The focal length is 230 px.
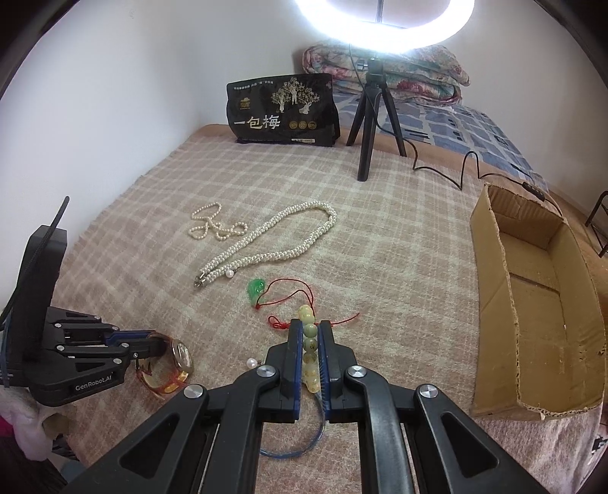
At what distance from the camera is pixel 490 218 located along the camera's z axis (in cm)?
17.9

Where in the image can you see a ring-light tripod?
[370,121]

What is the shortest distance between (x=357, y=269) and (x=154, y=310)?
22.0 cm

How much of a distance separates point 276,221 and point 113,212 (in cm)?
36.0

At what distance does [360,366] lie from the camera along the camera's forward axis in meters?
0.08

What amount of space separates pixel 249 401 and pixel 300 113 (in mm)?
455

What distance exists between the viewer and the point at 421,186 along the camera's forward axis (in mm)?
312

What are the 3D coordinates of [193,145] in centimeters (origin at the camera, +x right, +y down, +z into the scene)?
(-28.3, -30.1, 49.2)

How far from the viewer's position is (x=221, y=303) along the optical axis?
0.21 m

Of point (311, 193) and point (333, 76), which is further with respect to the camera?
point (333, 76)

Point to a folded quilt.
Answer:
(418, 71)

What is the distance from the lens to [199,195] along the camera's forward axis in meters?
0.33

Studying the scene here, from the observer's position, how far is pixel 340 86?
2.716 feet

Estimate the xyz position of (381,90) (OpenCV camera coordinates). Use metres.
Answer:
(0.116, -0.262, 0.269)

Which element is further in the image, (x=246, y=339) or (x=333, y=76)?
(x=333, y=76)

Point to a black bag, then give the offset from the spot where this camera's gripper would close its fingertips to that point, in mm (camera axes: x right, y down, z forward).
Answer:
(283, 110), offset (-44, -334, 255)

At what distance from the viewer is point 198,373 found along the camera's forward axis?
17.1cm

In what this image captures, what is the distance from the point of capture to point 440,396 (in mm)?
59

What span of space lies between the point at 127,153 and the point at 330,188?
18.39 inches

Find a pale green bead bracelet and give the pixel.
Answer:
[310,344]

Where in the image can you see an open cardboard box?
(532, 304)

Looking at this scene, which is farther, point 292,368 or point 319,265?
point 319,265
